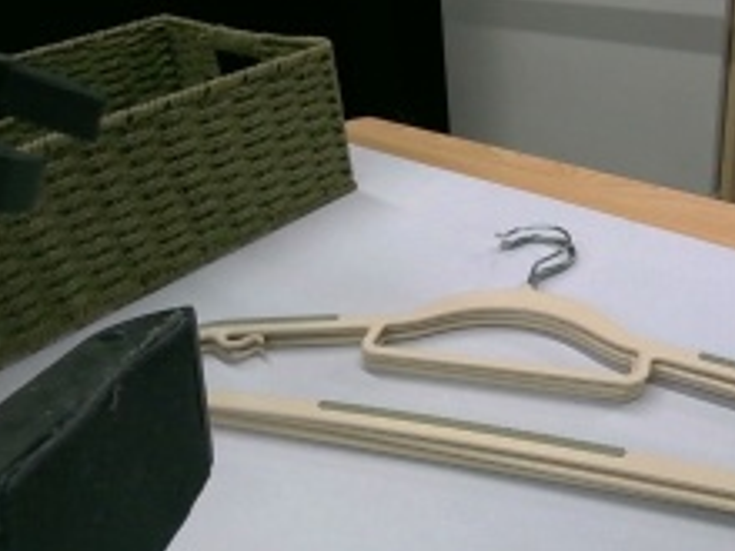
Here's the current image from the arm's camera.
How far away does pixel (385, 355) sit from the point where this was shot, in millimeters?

Maybe 402 mm.

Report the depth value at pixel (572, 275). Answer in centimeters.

I'd say 44.9 cm.

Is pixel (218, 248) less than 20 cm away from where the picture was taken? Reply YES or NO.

NO.

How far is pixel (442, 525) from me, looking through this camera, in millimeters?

306 mm, roughly.

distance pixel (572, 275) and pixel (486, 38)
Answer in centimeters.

Around 144.5 cm.

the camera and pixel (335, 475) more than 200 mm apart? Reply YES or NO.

YES.

